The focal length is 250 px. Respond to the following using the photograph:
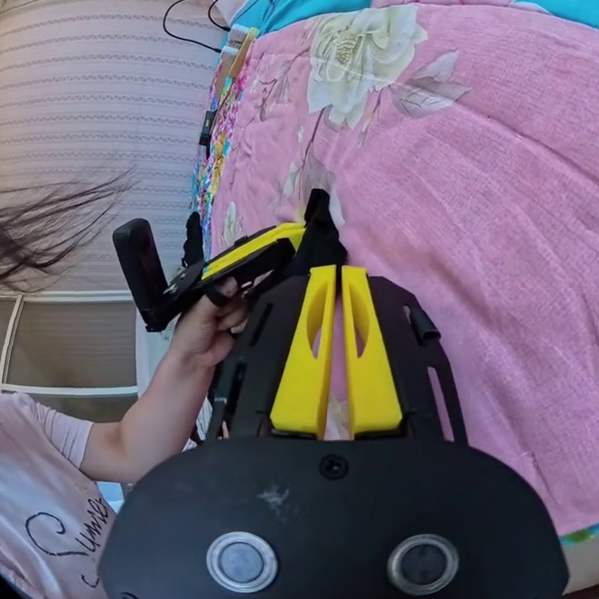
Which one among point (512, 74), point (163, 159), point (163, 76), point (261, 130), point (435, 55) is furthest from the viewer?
point (163, 159)

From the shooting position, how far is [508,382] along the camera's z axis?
0.101 m

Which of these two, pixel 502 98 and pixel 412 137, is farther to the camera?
pixel 412 137

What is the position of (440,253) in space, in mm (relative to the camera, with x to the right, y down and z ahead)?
(86, -27, 138)

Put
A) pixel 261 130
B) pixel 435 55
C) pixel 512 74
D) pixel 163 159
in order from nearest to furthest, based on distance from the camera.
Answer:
pixel 512 74
pixel 435 55
pixel 261 130
pixel 163 159

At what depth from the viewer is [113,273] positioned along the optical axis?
2.498 m

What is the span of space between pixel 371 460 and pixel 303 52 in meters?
0.474

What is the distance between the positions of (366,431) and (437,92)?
195mm

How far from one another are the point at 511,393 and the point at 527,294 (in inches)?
2.10

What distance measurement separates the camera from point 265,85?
0.413 meters

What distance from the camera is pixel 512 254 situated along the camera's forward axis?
0.314 ft

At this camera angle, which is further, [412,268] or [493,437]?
[412,268]

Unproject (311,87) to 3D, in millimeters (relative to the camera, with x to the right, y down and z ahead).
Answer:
(6, -280, 262)

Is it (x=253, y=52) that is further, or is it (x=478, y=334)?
(x=253, y=52)

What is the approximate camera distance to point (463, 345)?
128 millimetres

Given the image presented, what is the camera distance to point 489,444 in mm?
109

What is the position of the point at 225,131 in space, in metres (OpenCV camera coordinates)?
(-0.309, -0.632, 0.827)

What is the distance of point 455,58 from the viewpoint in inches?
3.68

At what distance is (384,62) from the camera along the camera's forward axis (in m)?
0.149

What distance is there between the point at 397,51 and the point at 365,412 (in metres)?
0.253

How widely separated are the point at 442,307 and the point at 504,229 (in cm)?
6.1

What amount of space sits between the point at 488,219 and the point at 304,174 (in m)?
0.238

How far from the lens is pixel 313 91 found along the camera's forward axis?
0.849 feet
